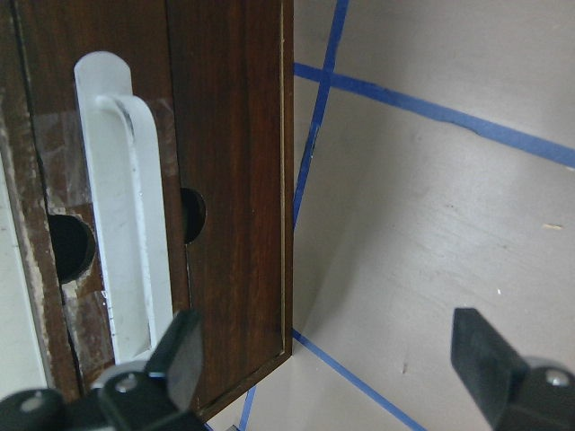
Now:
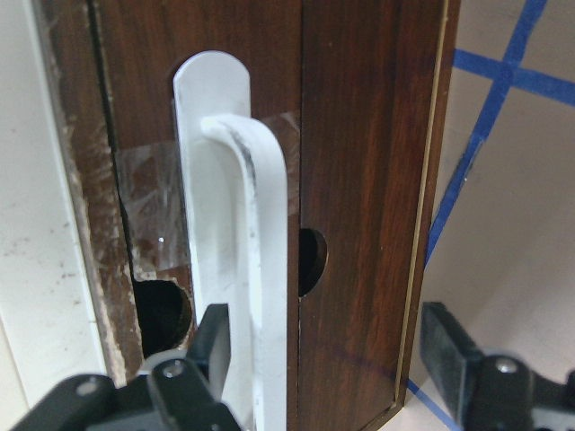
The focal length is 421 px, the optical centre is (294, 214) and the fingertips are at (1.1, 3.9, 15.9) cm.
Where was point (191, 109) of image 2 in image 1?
[88, 89]
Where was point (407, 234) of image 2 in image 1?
[274, 201]
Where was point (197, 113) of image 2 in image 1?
[92, 92]
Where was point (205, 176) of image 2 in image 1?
[99, 136]
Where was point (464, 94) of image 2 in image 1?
[302, 94]
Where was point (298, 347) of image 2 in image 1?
[188, 286]
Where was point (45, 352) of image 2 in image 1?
out of view
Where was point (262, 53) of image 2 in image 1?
[139, 55]
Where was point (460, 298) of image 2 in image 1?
[320, 250]
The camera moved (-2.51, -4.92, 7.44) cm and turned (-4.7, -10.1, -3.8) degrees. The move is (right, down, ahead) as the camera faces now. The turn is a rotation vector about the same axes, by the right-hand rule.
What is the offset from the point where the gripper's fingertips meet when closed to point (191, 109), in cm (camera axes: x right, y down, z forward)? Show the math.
In image 1: (88, 89)
Lens distortion: small
With the camera's turn undone = (88, 89) rotated by (4.7, 10.1, 3.8) degrees = (178, 49)
Shift in y = 49 − 109 = -60 px
Pixels from centre = 49 − 214 = -165 px
Depth = (focal length × move down − pixels from centre × move ahead) ÷ shift = (421 × (-4.92) − (-165) × 7.44) ÷ (-60) = (-2071.32 − (-1227.6)) ÷ (-60) = -843.72 ÷ (-60) = 14.1 cm
Right of the camera = (x − centre x) × depth ÷ focal length = (191 − 294) × 14.1 ÷ 421 = -3.4 cm
Down from the camera = (y − centre y) × depth ÷ focal length = (109 − 214) × 14.1 ÷ 421 = -3.5 cm
From the fingertips = (right, down, depth) − fingertips = (-3.4, -3.5, 14.1) − (1.1, 3.9, 15.9) = (-4.5, -7.4, -1.8) cm
Between the fingers? no
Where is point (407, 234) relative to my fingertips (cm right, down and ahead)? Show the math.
In image 1: (274, 201)
Lens distortion: small
With the camera's turn undone = (274, 201) rotated by (4.7, 10.1, 3.8) degrees = (351, 167)
Shift in y = 167 − 234 = -67 px
Pixels from centre = 167 − 214 = -47 px
Depth = (focal length × move down − pixels from centre × move ahead) ÷ shift = (421 × (-4.92) − (-47) × 7.44) ÷ (-67) = (-2071.32 − (-349.68)) ÷ (-67) = -1721.64 ÷ (-67) = 25.7 cm
Right of the camera = (x − centre x) × depth ÷ focal length = (407 − 294) × 25.7 ÷ 421 = 6.9 cm
Down from the camera = (y − centre y) × depth ÷ focal length = (234 − 214) × 25.7 ÷ 421 = 1.2 cm
From the fingertips = (right, down, depth) − fingertips = (6.9, 1.2, 25.7) − (1.1, 3.9, 15.9) = (5.8, -2.7, 9.8) cm
Between the fingers? no
